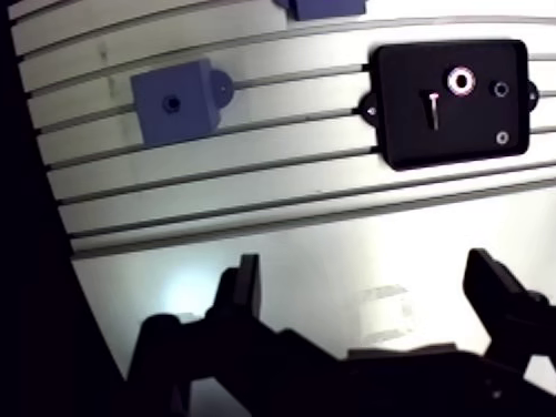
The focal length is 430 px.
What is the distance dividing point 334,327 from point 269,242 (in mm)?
167

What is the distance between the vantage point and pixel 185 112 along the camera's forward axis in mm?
412

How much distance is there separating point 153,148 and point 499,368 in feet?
1.562

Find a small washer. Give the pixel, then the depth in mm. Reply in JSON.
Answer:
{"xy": [503, 139], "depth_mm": 489}

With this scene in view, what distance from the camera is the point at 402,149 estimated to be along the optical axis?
0.496 metres

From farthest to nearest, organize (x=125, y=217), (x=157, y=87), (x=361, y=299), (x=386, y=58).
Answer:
(x=361, y=299) > (x=125, y=217) > (x=386, y=58) > (x=157, y=87)

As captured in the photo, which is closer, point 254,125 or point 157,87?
point 157,87

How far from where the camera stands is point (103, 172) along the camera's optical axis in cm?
50.6

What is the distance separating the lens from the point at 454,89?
0.459 metres

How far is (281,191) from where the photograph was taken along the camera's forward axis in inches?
20.45

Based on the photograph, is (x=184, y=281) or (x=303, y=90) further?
(x=184, y=281)

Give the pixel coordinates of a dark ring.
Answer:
(502, 90)

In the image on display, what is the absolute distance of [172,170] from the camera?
507mm

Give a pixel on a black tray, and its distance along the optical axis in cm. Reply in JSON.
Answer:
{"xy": [455, 139], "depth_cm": 49.1}

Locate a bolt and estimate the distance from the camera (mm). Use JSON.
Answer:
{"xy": [434, 109], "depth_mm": 468}

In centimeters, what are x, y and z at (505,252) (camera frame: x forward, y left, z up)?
(54.9, -32.7, -6.3)

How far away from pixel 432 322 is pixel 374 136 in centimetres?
29.7

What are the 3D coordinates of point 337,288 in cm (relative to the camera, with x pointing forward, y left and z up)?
(56.4, -8.0, -10.8)

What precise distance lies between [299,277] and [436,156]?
235 mm

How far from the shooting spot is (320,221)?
52.9 centimetres

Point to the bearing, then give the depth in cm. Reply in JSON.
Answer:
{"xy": [461, 81], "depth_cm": 46.2}

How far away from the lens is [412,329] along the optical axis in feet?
1.956
